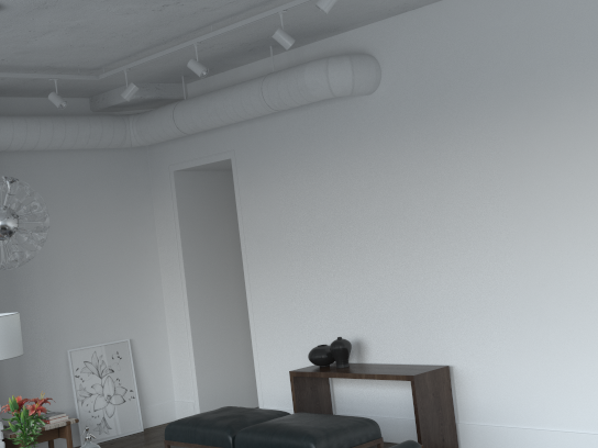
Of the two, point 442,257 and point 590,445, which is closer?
point 590,445

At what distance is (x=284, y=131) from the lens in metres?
8.27

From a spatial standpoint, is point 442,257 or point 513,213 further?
point 442,257

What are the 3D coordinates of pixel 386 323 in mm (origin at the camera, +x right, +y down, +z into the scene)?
(677, 768, 7525)

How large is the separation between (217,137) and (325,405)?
267 centimetres

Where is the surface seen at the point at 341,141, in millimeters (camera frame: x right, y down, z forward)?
(338, -661, 7745)

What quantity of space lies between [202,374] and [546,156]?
4.62 metres

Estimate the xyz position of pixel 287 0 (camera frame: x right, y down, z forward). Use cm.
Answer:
(-7, -147, 641)

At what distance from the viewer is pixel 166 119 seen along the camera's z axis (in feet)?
28.9

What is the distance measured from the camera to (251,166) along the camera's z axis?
8.65 m

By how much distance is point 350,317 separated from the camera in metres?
7.83

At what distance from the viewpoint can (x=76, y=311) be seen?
9265 millimetres

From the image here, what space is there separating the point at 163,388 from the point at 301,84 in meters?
3.84

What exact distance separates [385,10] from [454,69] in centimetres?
68

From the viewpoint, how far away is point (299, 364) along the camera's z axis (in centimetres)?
836

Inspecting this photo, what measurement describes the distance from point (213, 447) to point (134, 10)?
9.71 feet

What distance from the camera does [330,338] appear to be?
803 cm

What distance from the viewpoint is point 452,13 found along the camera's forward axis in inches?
267

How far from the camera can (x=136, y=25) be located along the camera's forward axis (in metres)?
6.72

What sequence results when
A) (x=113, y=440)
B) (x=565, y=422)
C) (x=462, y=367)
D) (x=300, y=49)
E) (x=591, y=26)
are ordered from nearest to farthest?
(x=591, y=26), (x=565, y=422), (x=462, y=367), (x=300, y=49), (x=113, y=440)

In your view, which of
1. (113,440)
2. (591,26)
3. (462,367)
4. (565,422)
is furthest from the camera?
(113,440)

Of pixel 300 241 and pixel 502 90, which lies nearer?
pixel 502 90

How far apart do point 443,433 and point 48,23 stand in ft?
12.7
